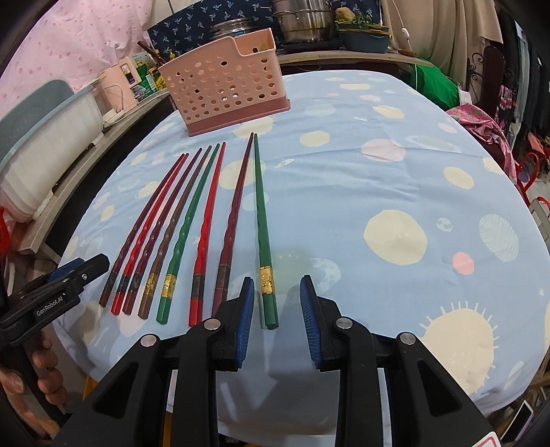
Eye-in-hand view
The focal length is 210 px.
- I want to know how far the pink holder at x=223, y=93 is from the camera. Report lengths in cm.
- 27.1 cm
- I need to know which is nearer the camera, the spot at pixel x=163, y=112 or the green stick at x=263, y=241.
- the green stick at x=263, y=241
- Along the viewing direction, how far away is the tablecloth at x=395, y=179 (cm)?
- 16.3 cm
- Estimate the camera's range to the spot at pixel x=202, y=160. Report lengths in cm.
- 25.5 cm
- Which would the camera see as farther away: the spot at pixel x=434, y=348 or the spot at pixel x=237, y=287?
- the spot at pixel x=237, y=287
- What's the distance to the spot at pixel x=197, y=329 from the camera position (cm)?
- 7.2 cm
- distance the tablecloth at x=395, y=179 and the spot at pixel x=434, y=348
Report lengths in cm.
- 13.9 cm
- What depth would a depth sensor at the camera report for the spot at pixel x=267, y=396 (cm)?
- 9.1 cm
